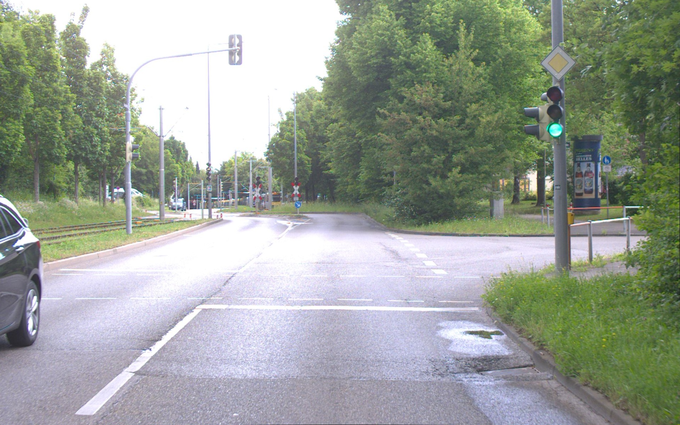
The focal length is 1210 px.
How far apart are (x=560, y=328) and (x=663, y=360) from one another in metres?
2.55

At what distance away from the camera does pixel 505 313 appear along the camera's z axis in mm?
14068

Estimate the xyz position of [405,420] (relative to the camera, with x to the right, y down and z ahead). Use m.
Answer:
(0.46, 1.43, 8.22)

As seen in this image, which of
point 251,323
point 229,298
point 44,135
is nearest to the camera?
point 251,323

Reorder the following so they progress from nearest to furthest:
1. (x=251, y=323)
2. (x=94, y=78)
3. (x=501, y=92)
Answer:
(x=251, y=323) → (x=501, y=92) → (x=94, y=78)

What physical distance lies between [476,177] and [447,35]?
1155 cm

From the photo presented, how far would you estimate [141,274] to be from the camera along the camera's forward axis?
22442mm

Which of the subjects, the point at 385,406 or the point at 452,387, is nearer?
the point at 385,406

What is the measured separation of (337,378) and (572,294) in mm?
4421

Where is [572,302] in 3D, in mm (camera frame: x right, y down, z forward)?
(2509, 997, 12941)

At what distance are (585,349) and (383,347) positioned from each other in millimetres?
2820

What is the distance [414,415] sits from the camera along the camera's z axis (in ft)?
27.5

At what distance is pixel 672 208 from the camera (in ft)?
43.4

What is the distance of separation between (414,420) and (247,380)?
2.07 meters

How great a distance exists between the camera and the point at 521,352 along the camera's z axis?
38.2 feet

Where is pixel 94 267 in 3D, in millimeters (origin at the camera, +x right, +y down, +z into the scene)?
(-4870, 1171, 24269)

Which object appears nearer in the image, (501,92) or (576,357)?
(576,357)

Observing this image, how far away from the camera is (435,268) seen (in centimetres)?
2507

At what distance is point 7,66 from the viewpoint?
55.0 m

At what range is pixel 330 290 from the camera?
18845mm

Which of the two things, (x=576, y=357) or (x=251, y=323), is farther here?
(x=251, y=323)

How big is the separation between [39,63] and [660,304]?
4916 centimetres

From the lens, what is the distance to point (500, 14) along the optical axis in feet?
180
